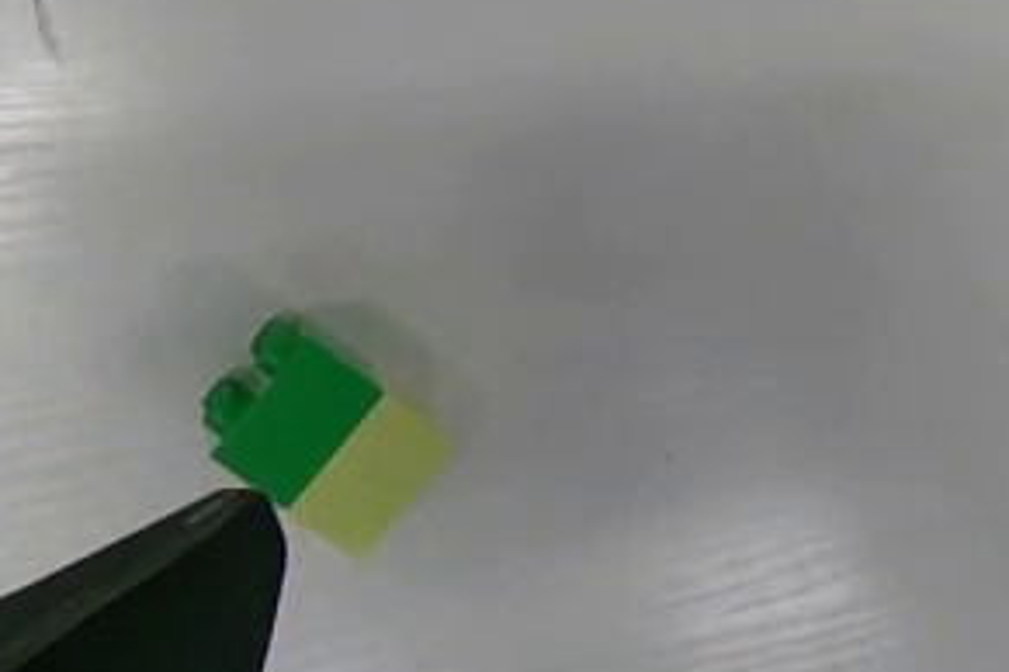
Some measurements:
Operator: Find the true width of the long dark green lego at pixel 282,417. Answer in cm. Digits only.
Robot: 3.1
